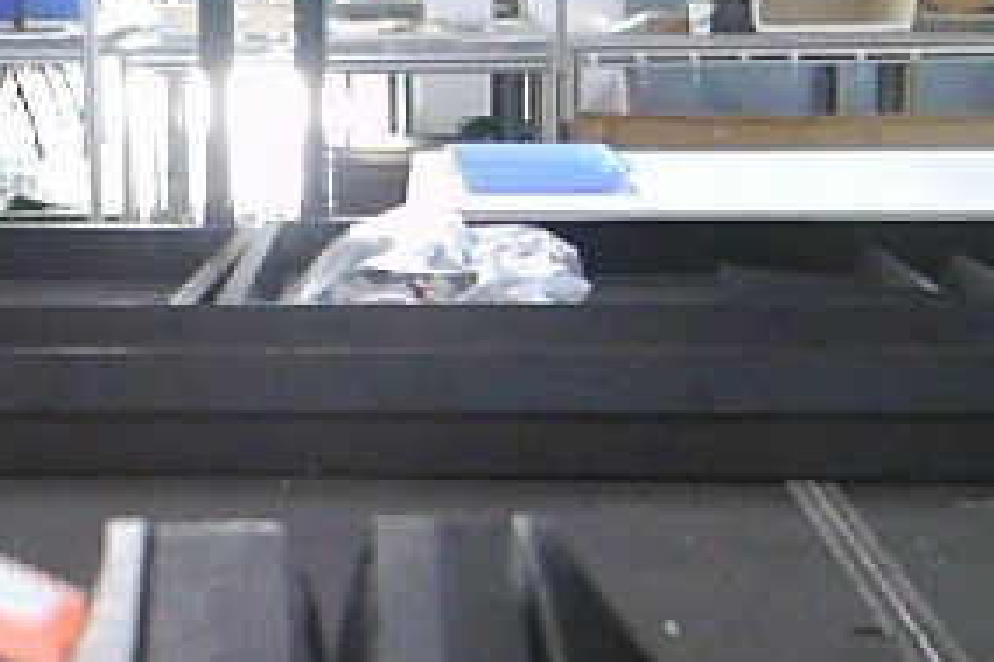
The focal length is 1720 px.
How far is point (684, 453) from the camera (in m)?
1.01
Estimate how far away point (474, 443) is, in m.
1.01
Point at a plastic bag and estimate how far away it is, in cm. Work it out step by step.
Location: (411, 253)
Endpoints: (316, 255), (579, 255)
Size in the image = 579 - 316 = 263 px
True size: about 27.7 cm
Depth = focal length * true size / size in the image = 1720 * 27.7 / 263 = 181.2 cm
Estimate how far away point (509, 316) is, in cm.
124.6
